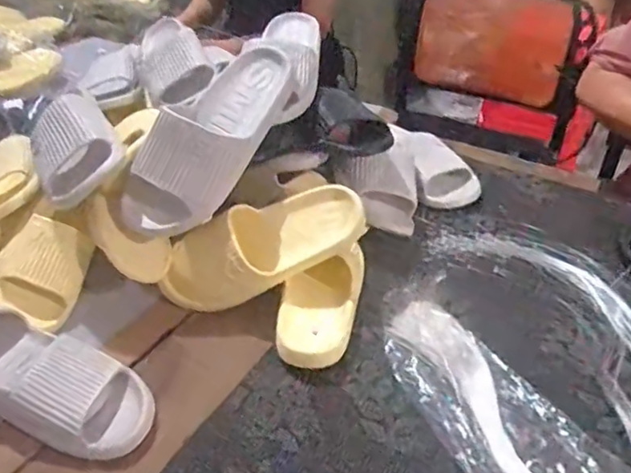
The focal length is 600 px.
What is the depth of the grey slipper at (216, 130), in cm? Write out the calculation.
Edge pixels: (261, 46), (145, 237)
True size across the line of sight ≈ 27.5 cm
Apparent size = √((261 − 145)² + (237 − 46)²) = 223 px
Depth = focal length × true size ÷ apparent size = 600 × 27.5 ÷ 223 = 74.0 cm
